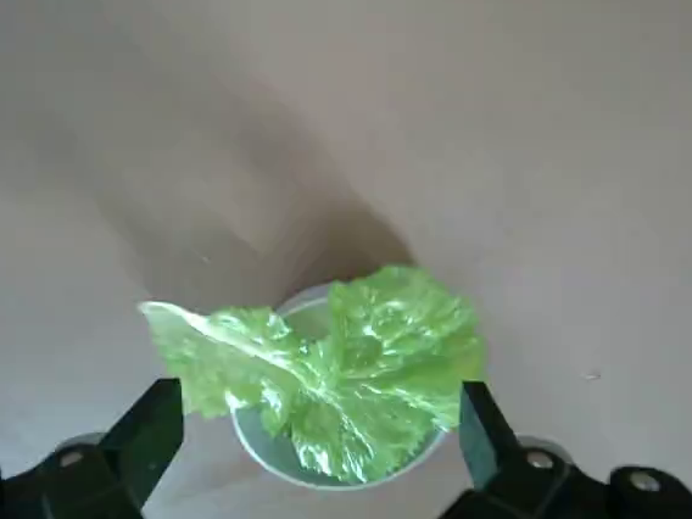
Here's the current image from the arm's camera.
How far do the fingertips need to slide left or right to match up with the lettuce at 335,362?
Right by 0.1 cm.
